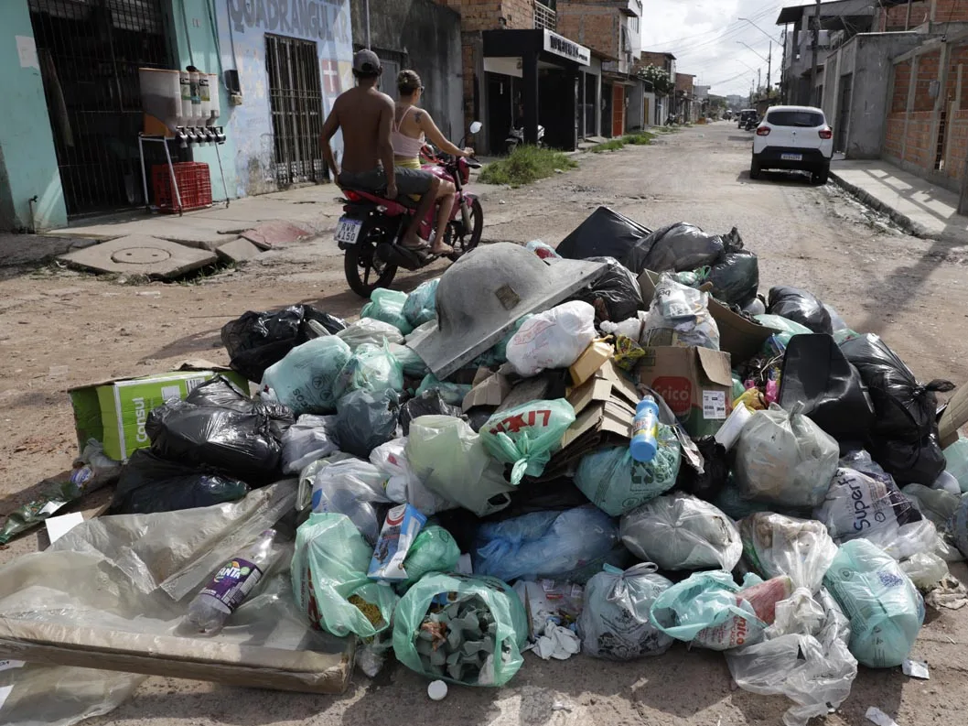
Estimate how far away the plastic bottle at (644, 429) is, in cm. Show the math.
Endpoints: (647, 395), (642, 462)
True span ≈ 23.1 cm
Apparent span = √((647 − 642)² + (462 − 395)²) = 67 px
Focal length ≈ 760 px
Distance = focal length × true span ÷ apparent span = 760 × 23.1 ÷ 67 = 262.0 cm
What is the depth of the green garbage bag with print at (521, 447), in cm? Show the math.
Endpoints: (484, 447), (575, 413)
True span ≈ 32.1 cm
Apparent span = √((575 − 484)² + (447 − 413)²) = 97 px
Distance = focal length × true span ÷ apparent span = 760 × 32.1 ÷ 97 = 251.5 cm
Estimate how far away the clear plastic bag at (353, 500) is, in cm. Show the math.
Endpoints: (312, 483), (380, 521)
True span ≈ 27.0 cm
Apparent span = √((380 − 312)² + (521 − 483)²) = 78 px
Distance = focal length × true span ÷ apparent span = 760 × 27.0 ÷ 78 = 263.1 cm
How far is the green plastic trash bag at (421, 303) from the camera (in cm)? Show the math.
Endpoints: (439, 278), (413, 328)
True span ≈ 31.8 cm
Apparent span = √((439 − 413)² + (328 − 278)²) = 56 px
Distance = focal length × true span ÷ apparent span = 760 × 31.8 ÷ 56 = 431.6 cm
